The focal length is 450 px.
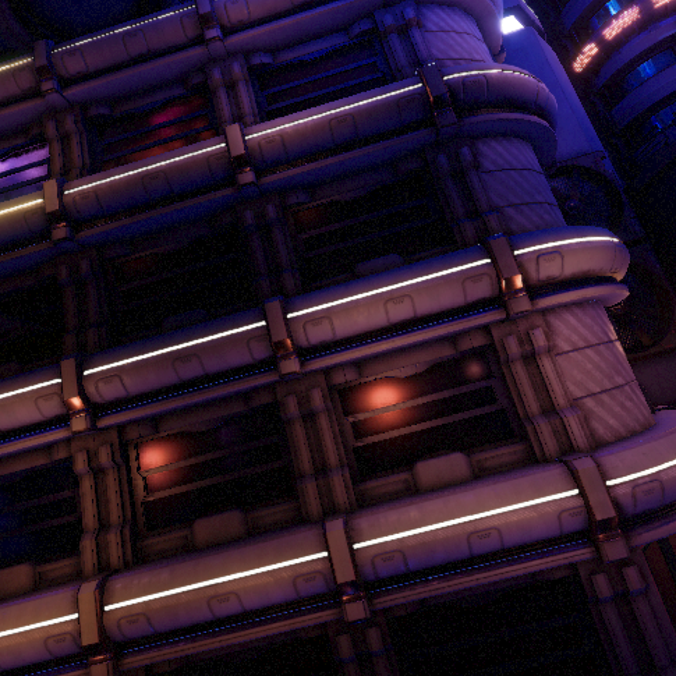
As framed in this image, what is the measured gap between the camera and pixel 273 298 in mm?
9779

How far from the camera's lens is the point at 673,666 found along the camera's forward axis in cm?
889

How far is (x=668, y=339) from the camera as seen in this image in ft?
55.0

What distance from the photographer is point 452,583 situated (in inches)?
351

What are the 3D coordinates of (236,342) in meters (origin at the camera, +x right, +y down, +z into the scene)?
(-2.23, 0.05, 9.69)

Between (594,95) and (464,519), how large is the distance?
2877cm

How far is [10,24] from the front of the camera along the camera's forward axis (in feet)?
38.0

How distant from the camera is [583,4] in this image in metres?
25.7

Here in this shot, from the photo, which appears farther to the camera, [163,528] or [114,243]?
[114,243]

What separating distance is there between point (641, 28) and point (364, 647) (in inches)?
1260

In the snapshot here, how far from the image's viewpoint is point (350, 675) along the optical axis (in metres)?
9.29

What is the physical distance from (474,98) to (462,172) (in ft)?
5.77

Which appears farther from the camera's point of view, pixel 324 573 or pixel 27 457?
pixel 27 457

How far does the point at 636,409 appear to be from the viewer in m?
10.3

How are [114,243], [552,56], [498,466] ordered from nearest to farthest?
[498,466], [114,243], [552,56]

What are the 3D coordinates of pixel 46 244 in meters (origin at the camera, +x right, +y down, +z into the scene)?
(-7.43, -2.40, 10.91)

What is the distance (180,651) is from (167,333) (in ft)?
20.6

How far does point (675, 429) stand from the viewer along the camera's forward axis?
377 inches

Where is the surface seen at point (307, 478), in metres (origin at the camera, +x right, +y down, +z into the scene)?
(-0.68, 2.96, 9.87)

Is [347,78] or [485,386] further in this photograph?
[347,78]

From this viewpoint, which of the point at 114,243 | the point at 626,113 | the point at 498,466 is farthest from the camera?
the point at 626,113

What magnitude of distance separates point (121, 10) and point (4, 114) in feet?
17.1

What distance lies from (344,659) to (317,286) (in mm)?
7646
